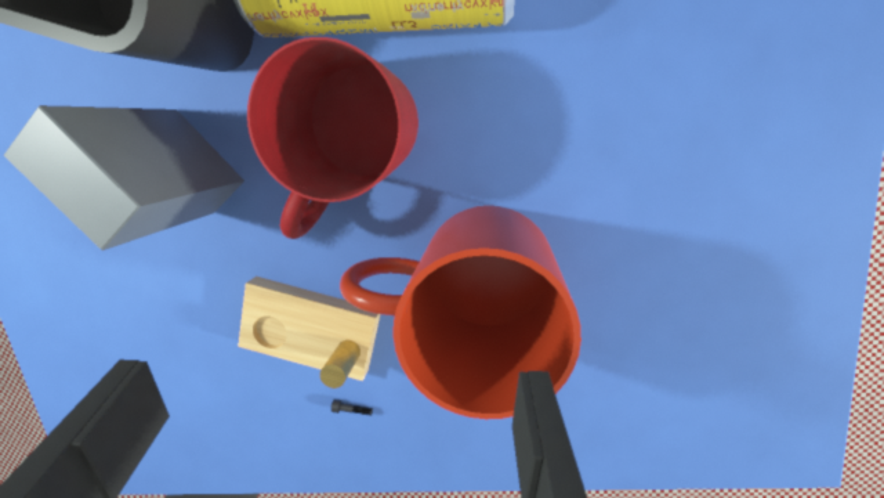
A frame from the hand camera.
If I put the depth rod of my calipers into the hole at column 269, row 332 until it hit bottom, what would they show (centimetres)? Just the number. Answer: 0.5
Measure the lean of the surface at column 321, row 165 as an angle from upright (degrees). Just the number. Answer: 4
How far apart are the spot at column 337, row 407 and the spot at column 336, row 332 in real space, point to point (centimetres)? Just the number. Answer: 6.0
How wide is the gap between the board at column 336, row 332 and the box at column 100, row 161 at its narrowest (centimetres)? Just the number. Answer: 4.9
